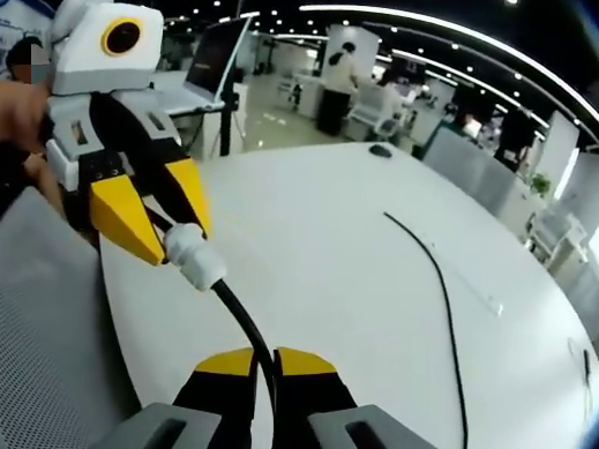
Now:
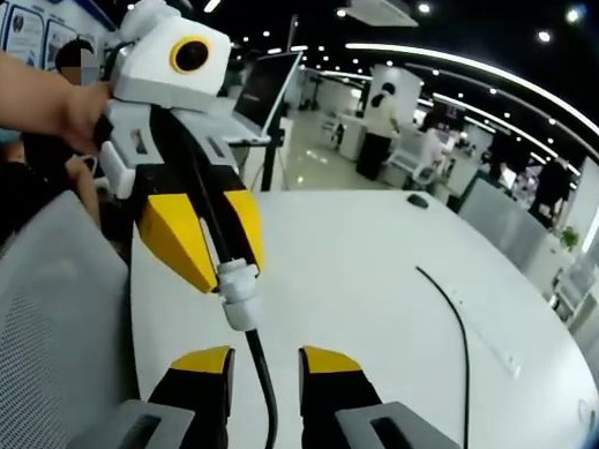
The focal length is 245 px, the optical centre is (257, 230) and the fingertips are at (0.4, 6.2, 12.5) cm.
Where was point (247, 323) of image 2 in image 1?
[202, 275]
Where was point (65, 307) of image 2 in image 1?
[45, 305]
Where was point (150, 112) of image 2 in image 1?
[90, 100]
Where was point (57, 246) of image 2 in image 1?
[27, 247]
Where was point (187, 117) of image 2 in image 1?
[127, 97]
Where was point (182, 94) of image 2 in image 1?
[119, 76]
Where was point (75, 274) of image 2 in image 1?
[50, 271]
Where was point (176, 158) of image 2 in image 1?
[116, 141]
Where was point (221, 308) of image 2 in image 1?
[181, 275]
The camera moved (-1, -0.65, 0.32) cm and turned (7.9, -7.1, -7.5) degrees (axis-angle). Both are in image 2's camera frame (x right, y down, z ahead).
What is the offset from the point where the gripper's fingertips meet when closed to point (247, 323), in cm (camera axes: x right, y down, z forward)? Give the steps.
Match in image 1: (202, 275)
Lens distortion: small
With the camera's turn undone = (202, 275) rotated by (-7.9, 7.1, 7.5) degrees = (224, 304)
Disparity in x = 224 − 247 = -23 px
Pixels from centre = 224 − 257 = -33 px
Depth = (focal length × move right − pixels from centre × move ahead) / disparity = (245 × (-1) − (-33) × 0.32) / (-23) = (-245 − (-10.56)) / (-23) = -234.44 / (-23) = 10.2 cm
Right of the camera ≈ -0.4 cm
Down from the camera ≈ 4.1 cm
From the fingertips = (right, down, depth) − fingertips = (-0.4, 4.1, 10.2) − (0.4, 6.2, 12.5) = (-0.8, -2.1, -2.3) cm
If I closed now, would that point be between the fingertips? no
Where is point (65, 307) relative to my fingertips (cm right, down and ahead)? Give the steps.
Match in image 1: (45, 305)
Lens distortion: too large to triangulate
Depth by eye ≈ 20.3 cm
Right of the camera ≈ -21.7 cm
Down from the camera ≈ 8.7 cm
From the fingertips = (right, down, depth) − fingertips = (-21.7, 8.7, 20.3) − (0.4, 6.2, 12.5) = (-22.1, 2.5, 7.8) cm
If I closed now, would that point be between the fingertips? no
